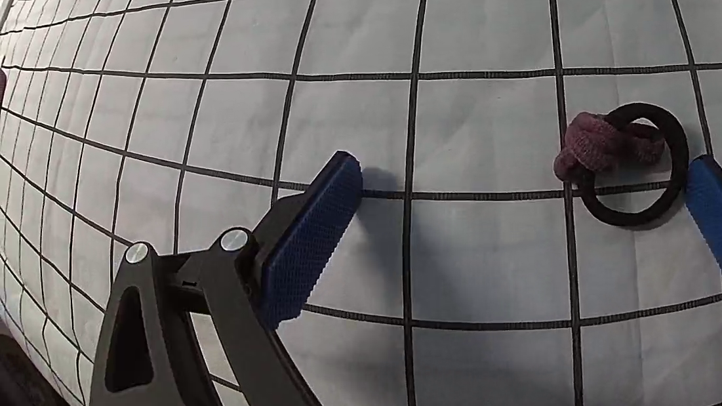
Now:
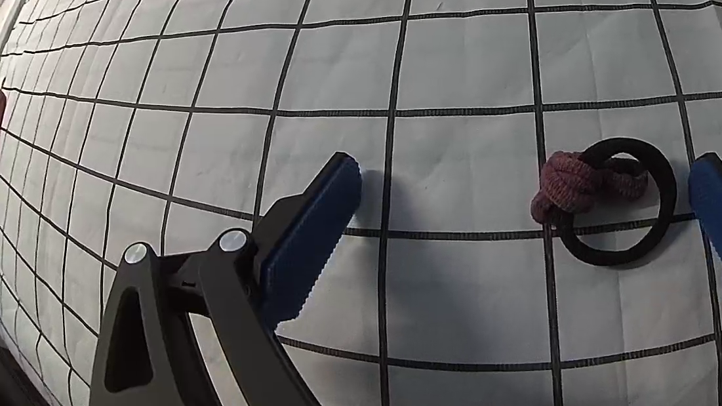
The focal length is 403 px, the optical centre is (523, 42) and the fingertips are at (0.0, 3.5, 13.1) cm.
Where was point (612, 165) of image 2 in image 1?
[632, 129]
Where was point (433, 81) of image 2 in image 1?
[455, 44]
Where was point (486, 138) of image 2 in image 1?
[508, 100]
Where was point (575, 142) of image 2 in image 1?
[594, 106]
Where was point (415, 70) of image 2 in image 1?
[437, 34]
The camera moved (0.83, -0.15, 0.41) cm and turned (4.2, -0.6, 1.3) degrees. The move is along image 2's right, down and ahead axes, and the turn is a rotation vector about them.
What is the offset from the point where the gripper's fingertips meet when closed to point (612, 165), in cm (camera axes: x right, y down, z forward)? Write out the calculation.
Match in image 1: (632, 129)
Lens distortion: small
With the camera's turn undone = (632, 129) rotated by (-4.2, 0.6, -1.3) degrees = (641, 158)
Parallax in x = 641 - 612 = 29 px
Pixels from centre = 641 - 523 = 118 px
Depth = (focal length · move right - pixels from centre · move ahead) / parallax = (403 · 0.83 - 118 · 0.41) / 29 = (334.49 - 48.38) / 29 = 286.11 / 29 = 9.9 cm
Right of the camera ≈ 2.3 cm
Down from the camera ≈ 3.2 cm
Offset = (right, down, depth) - fingertips = (2.3, 3.2, 9.9) - (0.0, 3.5, 13.1) = (2.3, -0.3, -3.2) cm
Between the fingers? maybe
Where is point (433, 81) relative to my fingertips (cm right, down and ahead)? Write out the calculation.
Match in image 1: (455, 44)
Lens distortion: small
With the camera's turn undone = (455, 44) rotated by (-4.2, 0.6, -1.3) degrees = (460, 75)
Parallax in x = 460 - 433 = 27 px
Pixels from centre = 460 - 523 = -63 px
Depth = (focal length · move right - pixels from centre · move ahead) / parallax = (403 · 0.83 - (-63) · 0.41) / 27 = (334.49 - (-25.83)) / 27 = 360.32 / 27 = 13.3 cm
Right of the camera = (x - centre x) · depth / focal length = (433 - 523) · 13.3 / 403 = -3.0 cm
Down from the camera = (y - centre y) · depth / focal length = (81 - 42) · 13.3 / 403 = 1.3 cm
Offset = (right, down, depth) - fingertips = (-3.0, 1.3, 13.3) - (0.0, 3.5, 13.1) = (-3.0, -2.2, 0.2) cm
Between the fingers? no
